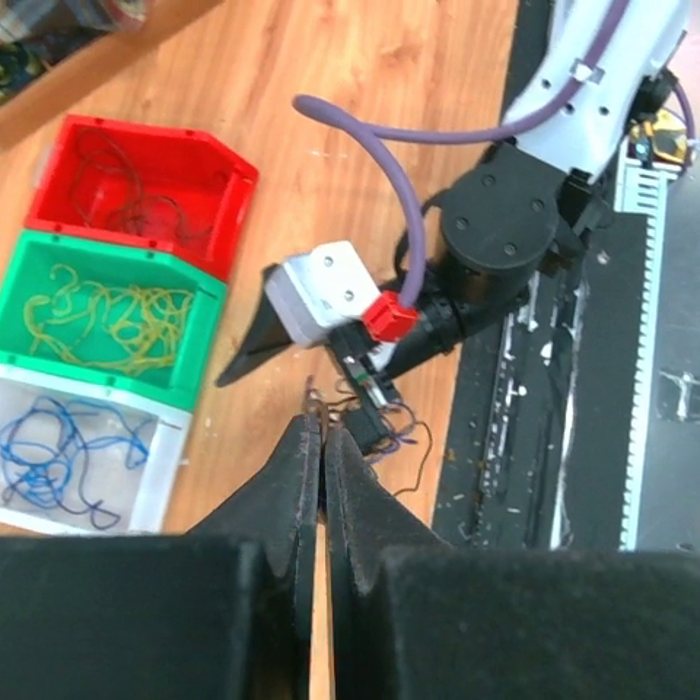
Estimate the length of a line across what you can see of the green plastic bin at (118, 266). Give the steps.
Physical span ≈ 18.4 cm
Edge pixels: (2, 287), (212, 341)
Span in the image = sqrt((212 - 2)^2 + (341 - 287)^2) = 217 px
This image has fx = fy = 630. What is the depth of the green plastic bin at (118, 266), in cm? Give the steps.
Depth = focal length * physical span / span in the image = 630 * 18.4 / 217 = 53.4 cm
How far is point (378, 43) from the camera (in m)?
0.673
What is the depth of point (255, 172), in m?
0.605
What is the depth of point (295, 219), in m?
0.623
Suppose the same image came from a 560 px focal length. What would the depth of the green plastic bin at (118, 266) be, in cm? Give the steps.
Depth = focal length * physical span / span in the image = 560 * 18.4 / 217 = 47.5 cm
